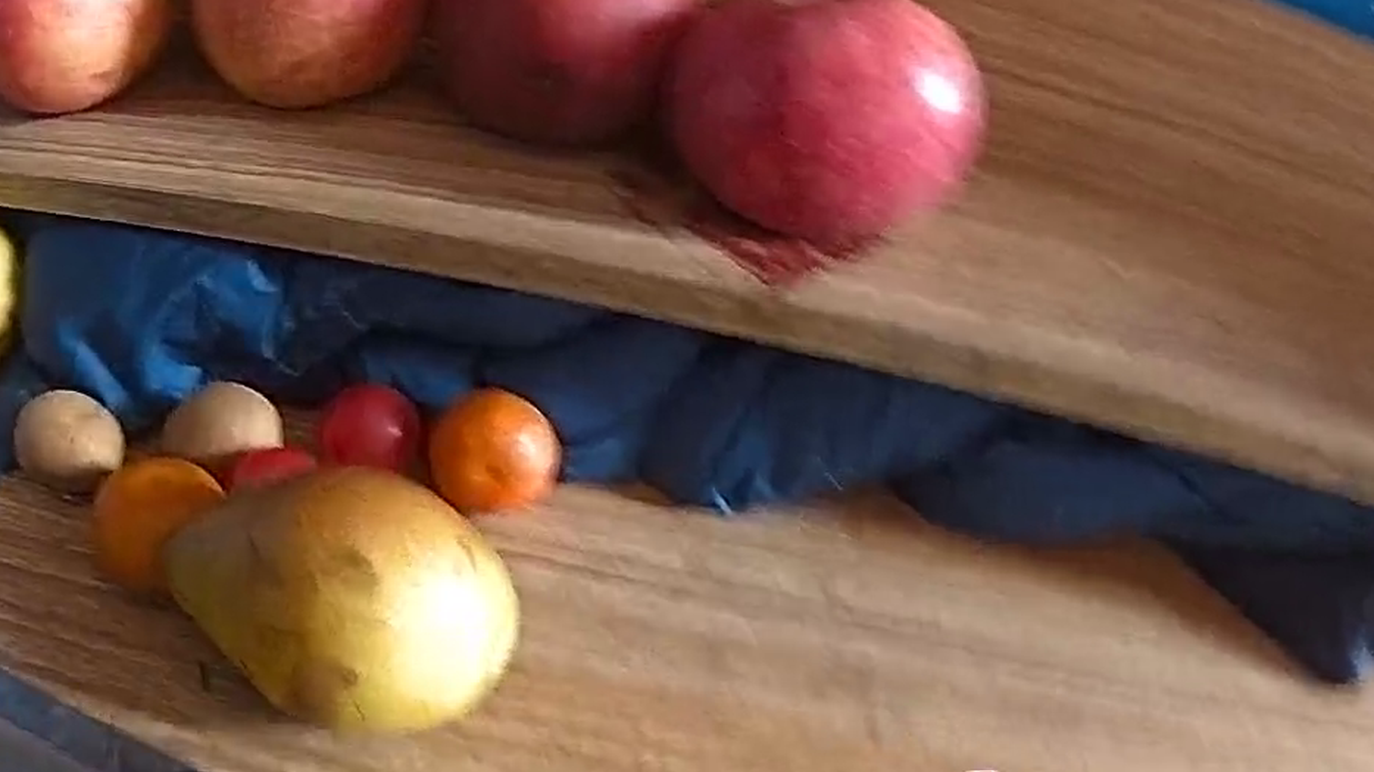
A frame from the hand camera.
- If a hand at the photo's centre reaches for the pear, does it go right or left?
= left
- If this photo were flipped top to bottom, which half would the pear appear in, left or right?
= left
